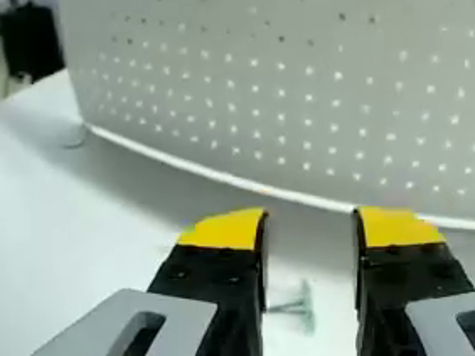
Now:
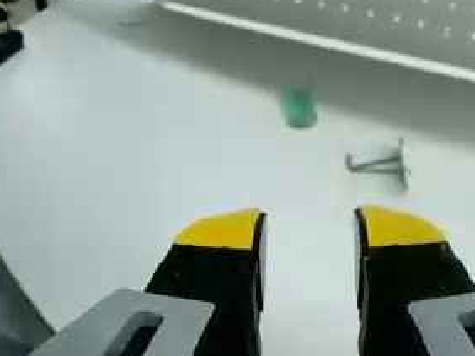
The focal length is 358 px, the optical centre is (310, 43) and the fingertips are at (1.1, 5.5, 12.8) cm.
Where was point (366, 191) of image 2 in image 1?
[278, 329]
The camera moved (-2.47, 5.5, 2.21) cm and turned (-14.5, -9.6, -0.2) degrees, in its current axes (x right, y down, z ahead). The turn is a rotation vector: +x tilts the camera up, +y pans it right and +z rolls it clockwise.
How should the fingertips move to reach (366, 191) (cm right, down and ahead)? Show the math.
Match in image 1: (278, 329)
Lens distortion: too large to triangulate
Depth by eye ≈ 23.0 cm
Right of the camera ≈ 3.9 cm
Down from the camera ≈ 10.2 cm
From the fingertips = (right, down, depth) − fingertips = (3.9, 10.2, 23.0) − (1.1, 5.5, 12.8) = (2.8, 4.7, 10.2) cm
If I closed now, would that point be between the fingertips? no
